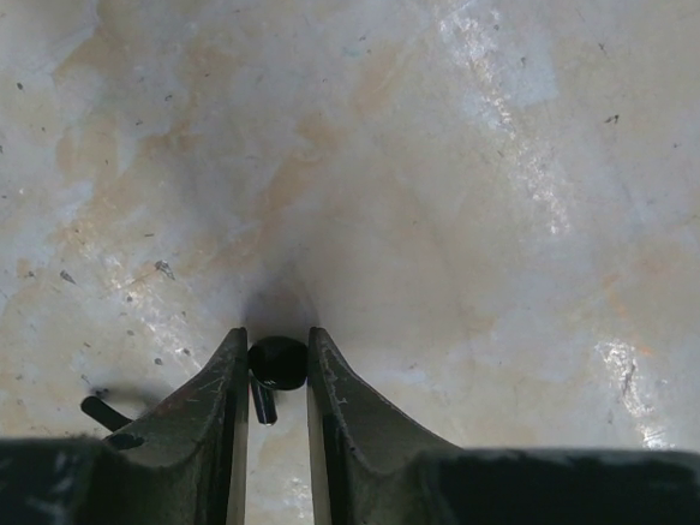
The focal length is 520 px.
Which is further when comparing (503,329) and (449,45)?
(503,329)

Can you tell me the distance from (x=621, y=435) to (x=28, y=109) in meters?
0.194

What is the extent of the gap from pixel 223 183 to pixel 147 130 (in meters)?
0.023

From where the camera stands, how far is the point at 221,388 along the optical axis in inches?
3.73

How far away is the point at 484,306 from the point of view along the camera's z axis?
14.9 cm

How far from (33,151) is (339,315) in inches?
3.70

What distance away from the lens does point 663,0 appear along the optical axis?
120 millimetres

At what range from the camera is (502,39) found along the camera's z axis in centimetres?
12.2

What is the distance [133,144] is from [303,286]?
5.9 cm

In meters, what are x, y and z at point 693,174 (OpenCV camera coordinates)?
(0.083, -0.021, 0.136)

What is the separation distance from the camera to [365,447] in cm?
7.0

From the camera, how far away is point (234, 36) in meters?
0.120

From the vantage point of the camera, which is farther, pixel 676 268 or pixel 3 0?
pixel 676 268

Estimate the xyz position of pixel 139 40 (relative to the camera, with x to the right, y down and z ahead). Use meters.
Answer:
(-0.050, -0.053, 0.120)

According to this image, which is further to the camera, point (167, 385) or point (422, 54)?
point (167, 385)

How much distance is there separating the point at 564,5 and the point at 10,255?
6.17 inches

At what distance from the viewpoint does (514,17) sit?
12.1 centimetres

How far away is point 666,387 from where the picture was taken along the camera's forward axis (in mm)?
160

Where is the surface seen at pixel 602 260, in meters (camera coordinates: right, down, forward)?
(0.066, -0.001, 0.144)

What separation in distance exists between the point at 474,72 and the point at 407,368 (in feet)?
0.272

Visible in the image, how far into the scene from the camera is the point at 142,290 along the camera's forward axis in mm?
145
